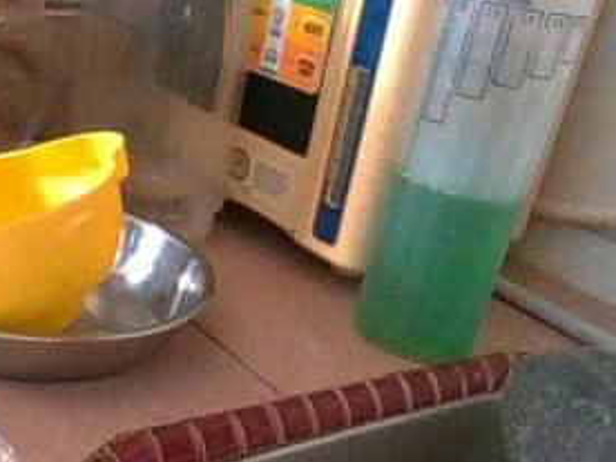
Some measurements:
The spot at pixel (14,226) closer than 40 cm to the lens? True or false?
True.
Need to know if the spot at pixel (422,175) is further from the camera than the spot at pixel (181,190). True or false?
False.
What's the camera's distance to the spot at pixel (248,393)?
About 37.2 cm from the camera.
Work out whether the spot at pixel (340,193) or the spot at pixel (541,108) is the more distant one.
The spot at pixel (340,193) is further.
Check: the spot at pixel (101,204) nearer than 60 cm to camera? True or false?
True.
